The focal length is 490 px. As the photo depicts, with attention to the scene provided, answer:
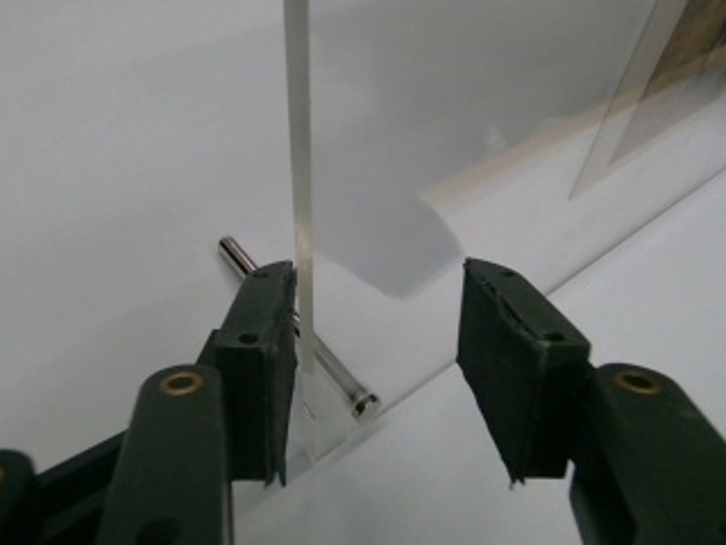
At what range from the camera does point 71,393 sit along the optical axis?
0.392ft

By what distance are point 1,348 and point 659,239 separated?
0.732ft

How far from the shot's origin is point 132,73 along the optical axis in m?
0.185

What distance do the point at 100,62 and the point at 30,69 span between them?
2.5 centimetres

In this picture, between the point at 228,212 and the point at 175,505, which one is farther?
the point at 228,212

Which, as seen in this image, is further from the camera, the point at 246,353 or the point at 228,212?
the point at 228,212

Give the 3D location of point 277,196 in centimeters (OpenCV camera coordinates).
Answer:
(-2.9, -2.6, 16.8)

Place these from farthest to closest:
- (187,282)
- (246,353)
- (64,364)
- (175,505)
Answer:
(187,282)
(64,364)
(246,353)
(175,505)

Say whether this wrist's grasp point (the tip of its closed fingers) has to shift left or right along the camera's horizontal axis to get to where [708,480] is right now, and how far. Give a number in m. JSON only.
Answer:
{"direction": "right", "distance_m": 0.034}

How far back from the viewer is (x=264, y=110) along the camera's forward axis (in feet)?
0.622

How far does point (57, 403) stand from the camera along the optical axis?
118mm

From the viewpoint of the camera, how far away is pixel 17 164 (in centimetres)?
15.3

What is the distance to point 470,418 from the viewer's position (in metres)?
0.139

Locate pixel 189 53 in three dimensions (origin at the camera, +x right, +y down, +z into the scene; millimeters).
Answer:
(-72, -91, 199)

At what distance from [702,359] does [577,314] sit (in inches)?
1.69

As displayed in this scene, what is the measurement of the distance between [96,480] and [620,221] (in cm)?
20.2

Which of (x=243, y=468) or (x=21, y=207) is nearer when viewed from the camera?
(x=243, y=468)

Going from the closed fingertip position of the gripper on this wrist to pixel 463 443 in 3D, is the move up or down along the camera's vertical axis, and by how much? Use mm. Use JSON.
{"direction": "down", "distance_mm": 38}

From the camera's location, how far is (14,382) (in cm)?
11.8

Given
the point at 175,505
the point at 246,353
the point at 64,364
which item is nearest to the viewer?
the point at 175,505

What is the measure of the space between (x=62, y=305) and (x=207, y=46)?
0.421ft

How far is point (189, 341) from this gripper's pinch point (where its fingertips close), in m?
0.055

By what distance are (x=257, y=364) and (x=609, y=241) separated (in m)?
0.170

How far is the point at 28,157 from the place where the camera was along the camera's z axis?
0.155m

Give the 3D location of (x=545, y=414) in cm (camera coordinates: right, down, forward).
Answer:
(2.7, 2.1, 7.4)

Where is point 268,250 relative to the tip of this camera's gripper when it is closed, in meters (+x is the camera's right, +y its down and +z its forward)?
(-0.032, -0.014, 0.041)

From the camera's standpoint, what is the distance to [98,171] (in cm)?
15.8
